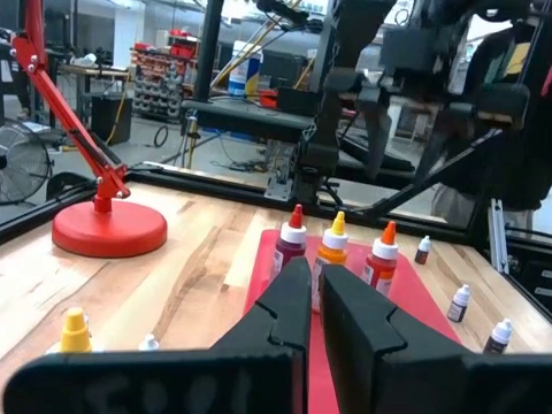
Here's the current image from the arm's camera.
Please report the distance between the lens and the orange-yellow bottle near x=331, y=251.
42 cm.

Please report the distance between the lens and the red tray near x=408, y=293.
47 cm.

right shift needed to reach the red tray?
Yes.

Lateral shift needed to align the end effector with the orange-yellow bottle near x=331, y=251?
4 cm to the right.

